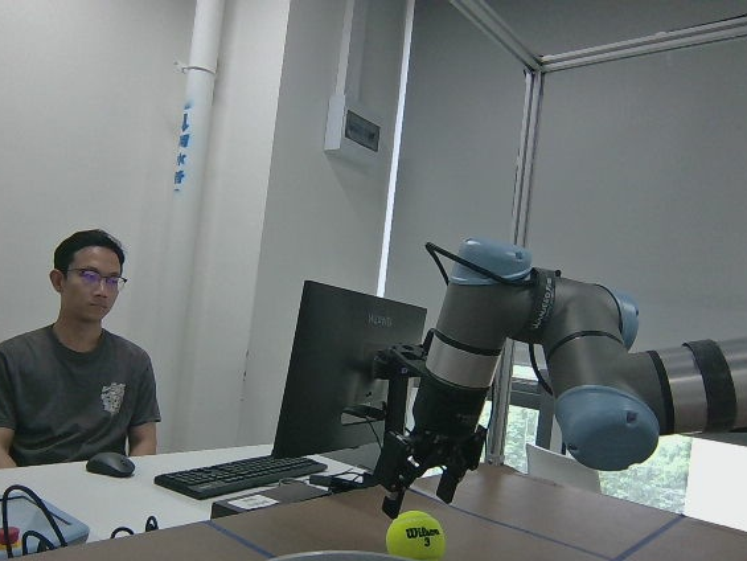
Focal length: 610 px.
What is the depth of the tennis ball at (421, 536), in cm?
70.8
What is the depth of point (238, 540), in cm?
74.7
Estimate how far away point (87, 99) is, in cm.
244.9
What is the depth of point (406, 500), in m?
1.000
